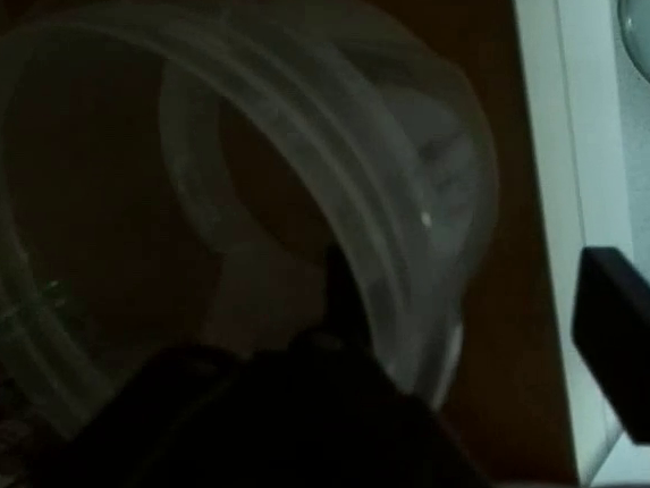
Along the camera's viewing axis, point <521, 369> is 215 mm out.
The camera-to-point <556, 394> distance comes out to 213 mm.
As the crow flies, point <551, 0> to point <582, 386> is 98 mm.
